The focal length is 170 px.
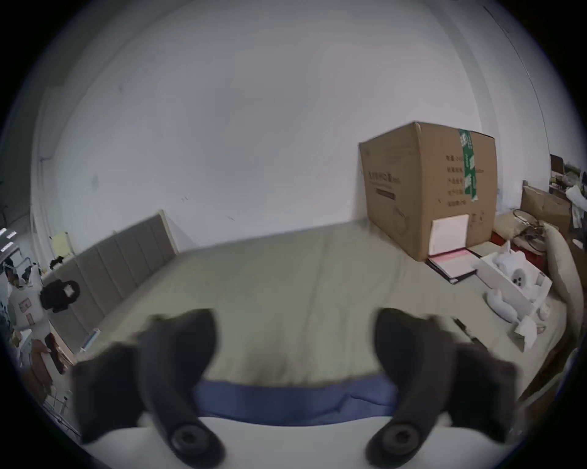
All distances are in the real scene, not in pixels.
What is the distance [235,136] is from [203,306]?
99.3cm

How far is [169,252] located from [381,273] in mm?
1421

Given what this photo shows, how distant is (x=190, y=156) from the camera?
1009mm

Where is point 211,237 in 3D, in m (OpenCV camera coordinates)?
(-0.618, 0.017, 1.210)

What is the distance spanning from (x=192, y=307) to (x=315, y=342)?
1.568ft

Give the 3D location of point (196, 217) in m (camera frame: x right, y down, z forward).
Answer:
(-0.725, -0.131, 1.161)

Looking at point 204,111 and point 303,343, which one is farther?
point 204,111

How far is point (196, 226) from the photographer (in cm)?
118.4

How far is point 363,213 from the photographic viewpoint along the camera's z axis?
1.112 metres

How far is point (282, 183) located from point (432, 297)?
3.214 feet

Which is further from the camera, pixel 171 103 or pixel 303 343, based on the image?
pixel 171 103

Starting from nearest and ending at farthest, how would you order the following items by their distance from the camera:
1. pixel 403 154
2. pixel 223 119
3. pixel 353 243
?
pixel 403 154 → pixel 353 243 → pixel 223 119

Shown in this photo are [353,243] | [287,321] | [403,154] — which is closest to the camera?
[287,321]

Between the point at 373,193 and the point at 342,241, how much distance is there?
0.356 meters

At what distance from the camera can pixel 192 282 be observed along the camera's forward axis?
0.745 m

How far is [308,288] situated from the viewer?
22.31 inches

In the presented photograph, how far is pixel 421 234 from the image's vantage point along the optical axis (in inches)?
20.49

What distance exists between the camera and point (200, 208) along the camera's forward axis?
113.8cm

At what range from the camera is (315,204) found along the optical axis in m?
1.105

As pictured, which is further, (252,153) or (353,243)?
(252,153)

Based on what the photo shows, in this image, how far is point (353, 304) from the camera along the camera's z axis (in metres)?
0.448

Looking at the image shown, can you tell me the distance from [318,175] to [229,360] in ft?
3.383

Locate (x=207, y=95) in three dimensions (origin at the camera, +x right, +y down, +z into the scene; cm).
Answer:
(-59.7, -97.0, 85.3)
